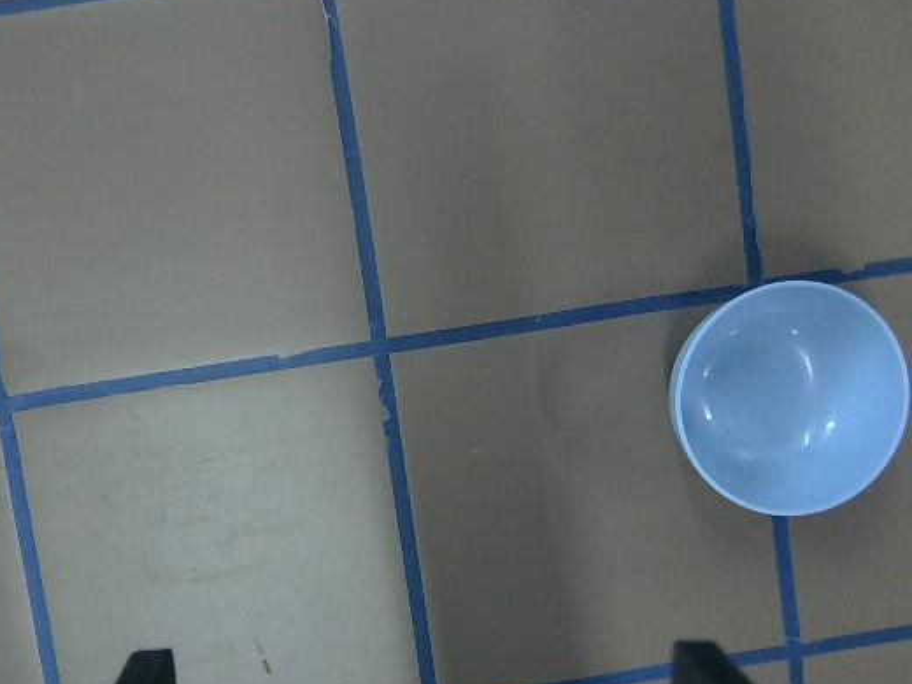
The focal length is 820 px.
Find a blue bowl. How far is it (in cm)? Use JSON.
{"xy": [790, 381], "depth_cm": 52.2}
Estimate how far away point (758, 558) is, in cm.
54.0
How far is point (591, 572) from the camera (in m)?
0.538
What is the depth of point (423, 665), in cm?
54.4
